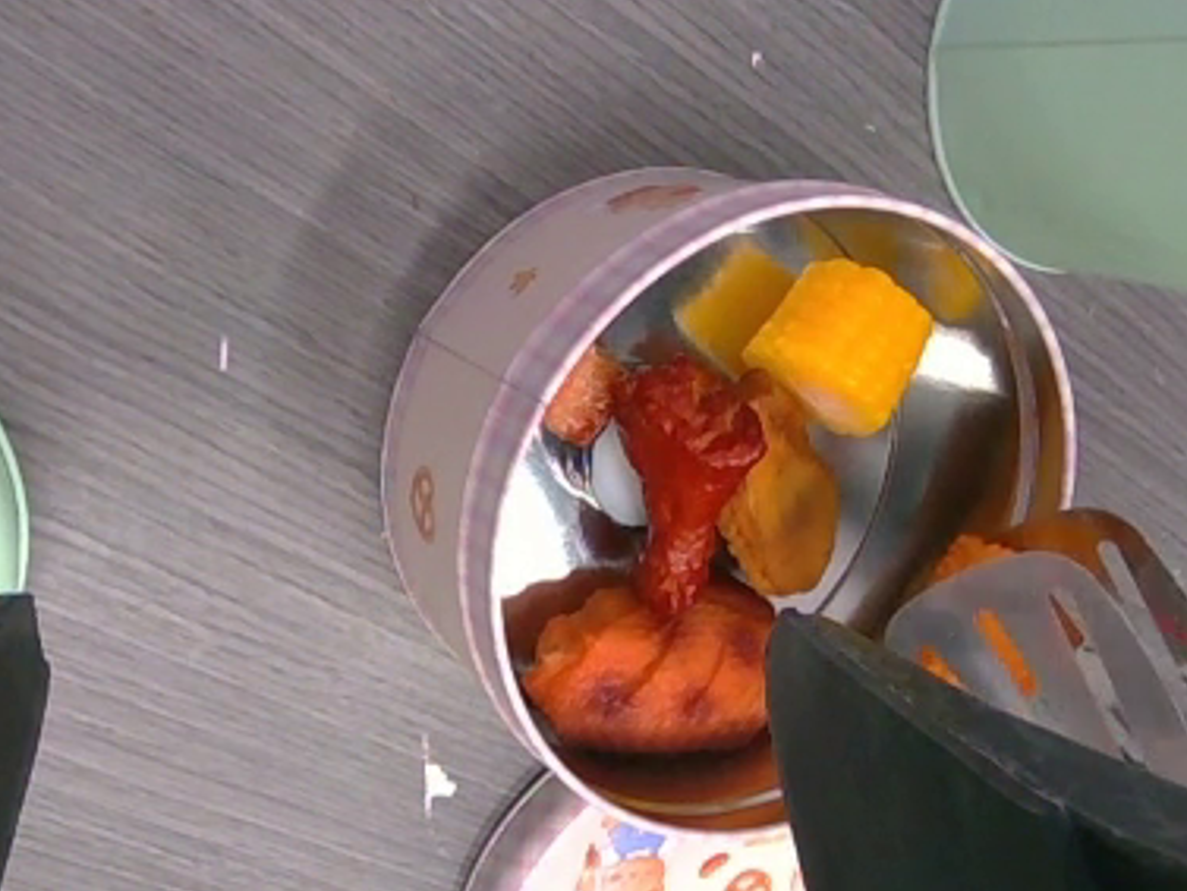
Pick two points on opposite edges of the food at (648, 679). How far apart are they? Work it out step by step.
True size ≈ 3.3 cm
Edges: (648, 609), (648, 754)
Apparent size = 754 - 609 = 145 px
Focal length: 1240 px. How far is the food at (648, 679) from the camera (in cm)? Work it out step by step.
Depth = focal length × true size / apparent size = 1240 × 3.3 / 145 = 28.2 cm
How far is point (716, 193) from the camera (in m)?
0.23
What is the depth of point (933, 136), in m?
0.30
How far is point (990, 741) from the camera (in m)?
0.10
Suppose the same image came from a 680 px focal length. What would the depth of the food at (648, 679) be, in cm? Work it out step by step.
Depth = focal length × true size / apparent size = 680 × 3.3 / 145 = 15.5 cm
